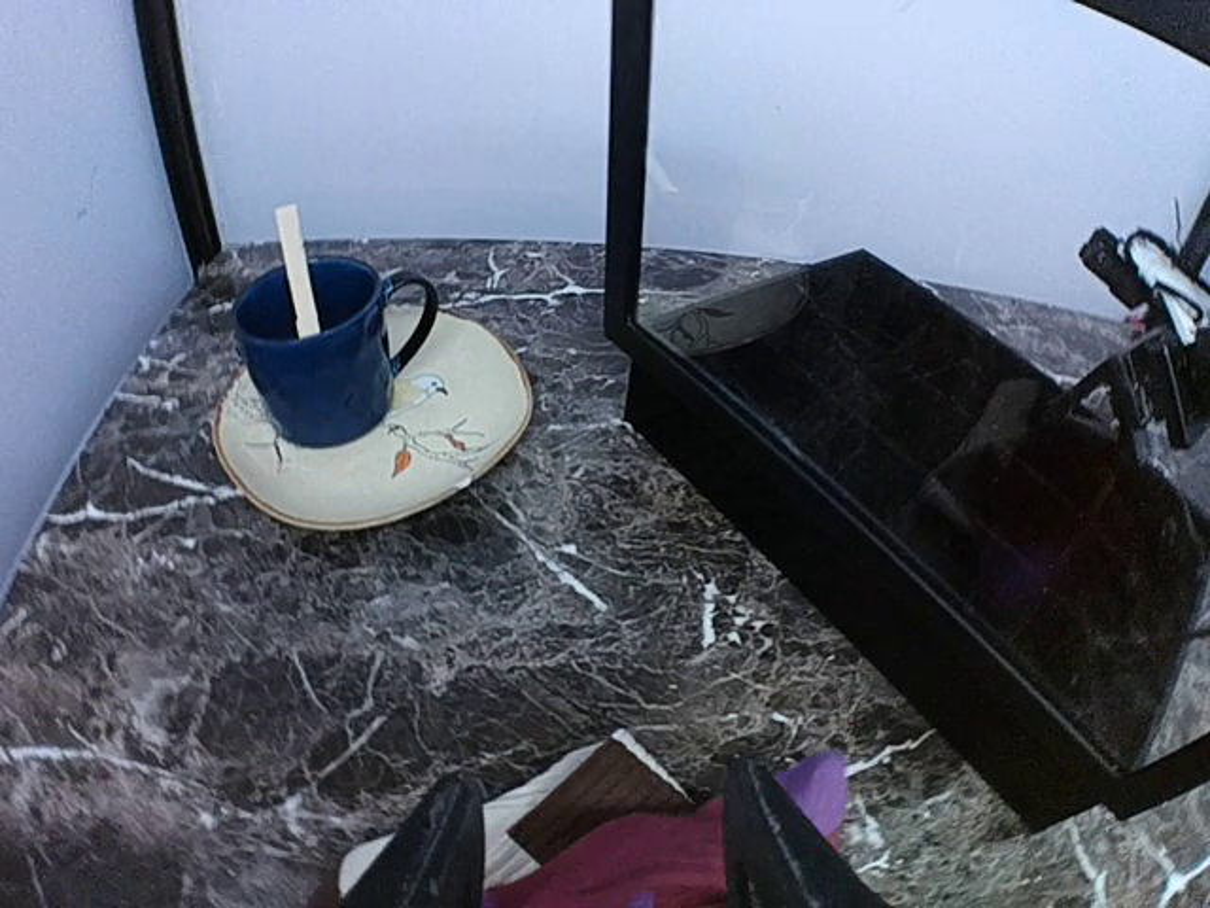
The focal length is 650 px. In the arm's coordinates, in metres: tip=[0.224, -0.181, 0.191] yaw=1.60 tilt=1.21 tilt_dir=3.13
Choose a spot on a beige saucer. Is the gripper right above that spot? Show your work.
Beige saucer: pixel (464, 398)
Going straight down, the gripper lands at: (555, 906)
Offset right in the image: about -0.066 m
Offset up in the image: about 0.288 m
Image right, in the arm's axes = (cos(yaw), sin(yaw)) = (cos(1.60), sin(1.60)) = (-0.029, 1.000)
Image up, in the arm's axes = (-sin(yaw), cos(yaw)) = (-1.000, -0.029)
Move = offset right * image right + offset up * image up = -0.066 * (-0.029, 1.000) + 0.288 * (-1.000, -0.029) = (-0.286, -0.074) m
New position = tip + move = (0.224, -0.181) + (-0.286, -0.074) = (-0.062, -0.255) m
Length of the move = sqrt((-0.286)^2 + (-0.074)^2) = 0.295 m
Lined up (within 0.02 m)? 0.295 >= 0.02, so no
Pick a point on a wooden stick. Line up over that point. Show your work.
Wooden stick: pixel (288, 216)
Going straight down, the gripper lands at: (555, 906)
Offset right in the image: about -0.179 m
Offset up in the image: about 0.325 m
Image right, in the arm's axes = (cos(yaw), sin(yaw)) = (cos(1.60), sin(1.60)) = (-0.029, 1.000)
Image up, in the arm's axes = (-sin(yaw), cos(yaw)) = (-1.000, -0.029)
Move = offset right * image right + offset up * image up = -0.179 * (-0.029, 1.000) + 0.325 * (-1.000, -0.029) = (-0.320, -0.188) m
New position = tip + move = (0.224, -0.181) + (-0.320, -0.188) = (-0.096, -0.369) m
Length of the move = sqrt((-0.320)^2 + (-0.188)^2) = 0.371 m
Lined up before moving (within 0.02 m)? 0.371 >= 0.02, so no
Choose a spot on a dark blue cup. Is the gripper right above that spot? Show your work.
Dark blue cup: pixel (326, 383)
Going straight down, the gripper lands at: (555, 906)
Offset right in the image: about -0.132 m
Offset up in the image: about 0.234 m
Image right, in the arm's axes = (cos(yaw), sin(yaw)) = (cos(1.60), sin(1.60)) = (-0.029, 1.000)
Image up, in the arm's axes = (-sin(yaw), cos(yaw)) = (-1.000, -0.029)
Move = offset right * image right + offset up * image up = -0.132 * (-0.029, 1.000) + 0.234 * (-1.000, -0.029) = (-0.230, -0.139) m
New position = tip + move = (0.224, -0.181) + (-0.230, -0.139) = (-0.006, -0.320) m
Length of the move = sqrt((-0.230)^2 + (-0.139)^2) = 0.269 m
Lined up (within 0.02 m)? 0.269 >= 0.02, so no
